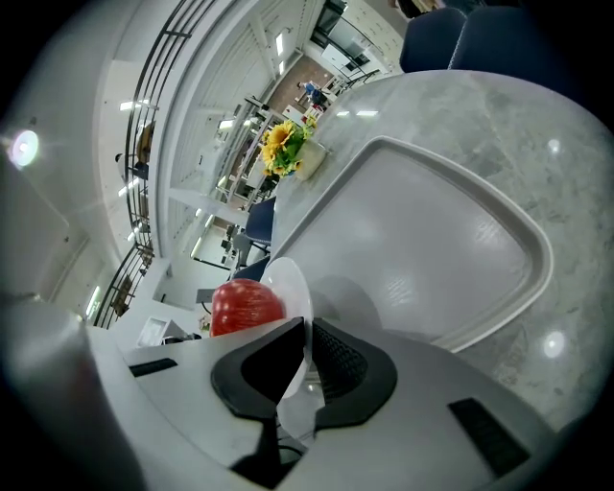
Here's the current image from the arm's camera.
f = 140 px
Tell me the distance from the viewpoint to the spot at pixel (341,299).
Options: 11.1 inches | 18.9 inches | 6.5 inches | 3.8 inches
6.5 inches
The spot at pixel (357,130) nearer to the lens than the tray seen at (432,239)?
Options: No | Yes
No
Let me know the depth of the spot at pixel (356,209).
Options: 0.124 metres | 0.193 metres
0.193 metres
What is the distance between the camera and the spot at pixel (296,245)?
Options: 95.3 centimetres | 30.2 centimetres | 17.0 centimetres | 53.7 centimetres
30.2 centimetres
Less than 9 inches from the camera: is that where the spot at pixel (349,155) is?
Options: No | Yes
No
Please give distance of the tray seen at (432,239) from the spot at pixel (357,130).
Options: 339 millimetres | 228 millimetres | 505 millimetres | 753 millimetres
339 millimetres
